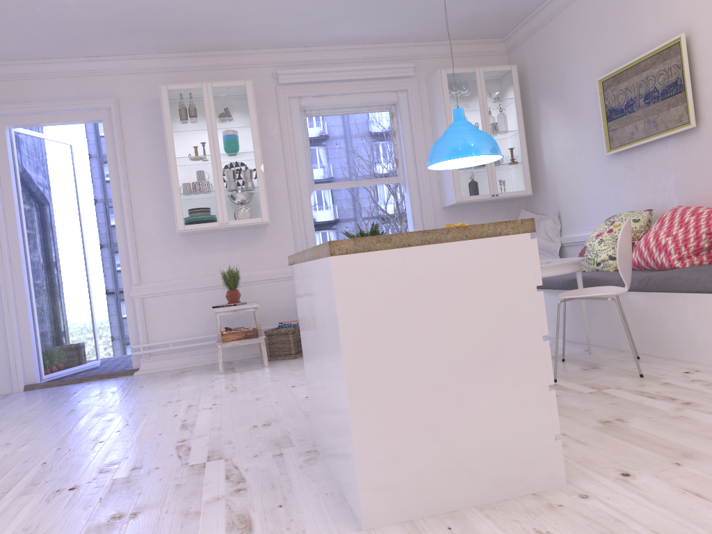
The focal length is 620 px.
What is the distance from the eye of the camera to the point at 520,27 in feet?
20.1

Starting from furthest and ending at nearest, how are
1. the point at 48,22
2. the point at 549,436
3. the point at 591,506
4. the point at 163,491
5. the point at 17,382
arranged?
the point at 17,382 > the point at 48,22 > the point at 163,491 > the point at 549,436 > the point at 591,506

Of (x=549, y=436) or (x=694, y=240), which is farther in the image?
(x=694, y=240)

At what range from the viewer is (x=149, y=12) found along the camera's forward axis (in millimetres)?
4849

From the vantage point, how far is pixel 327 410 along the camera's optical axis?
2.23 meters

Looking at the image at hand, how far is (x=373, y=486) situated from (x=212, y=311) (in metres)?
4.31

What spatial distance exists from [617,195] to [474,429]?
3.81 m

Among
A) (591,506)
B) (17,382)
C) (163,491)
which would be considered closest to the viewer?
(591,506)

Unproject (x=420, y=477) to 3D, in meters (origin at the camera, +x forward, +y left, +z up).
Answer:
(1.82, -0.19, -0.62)

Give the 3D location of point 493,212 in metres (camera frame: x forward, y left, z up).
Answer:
(6.48, -1.44, 0.57)

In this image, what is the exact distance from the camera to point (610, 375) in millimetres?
3348

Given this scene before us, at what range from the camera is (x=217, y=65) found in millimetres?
5901

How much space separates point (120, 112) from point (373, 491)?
4.98 m

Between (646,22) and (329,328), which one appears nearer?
(329,328)

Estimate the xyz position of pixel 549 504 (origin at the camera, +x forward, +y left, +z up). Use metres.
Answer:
(1.80, -0.57, -0.69)

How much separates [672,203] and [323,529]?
12.3 ft

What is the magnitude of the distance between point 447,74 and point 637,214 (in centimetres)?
239

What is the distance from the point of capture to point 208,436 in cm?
309

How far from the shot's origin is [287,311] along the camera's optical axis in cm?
601

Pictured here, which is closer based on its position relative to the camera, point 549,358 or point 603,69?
point 549,358

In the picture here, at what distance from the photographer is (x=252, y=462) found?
8.43ft

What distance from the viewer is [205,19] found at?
5.12 meters

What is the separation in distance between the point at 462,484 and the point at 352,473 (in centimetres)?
33
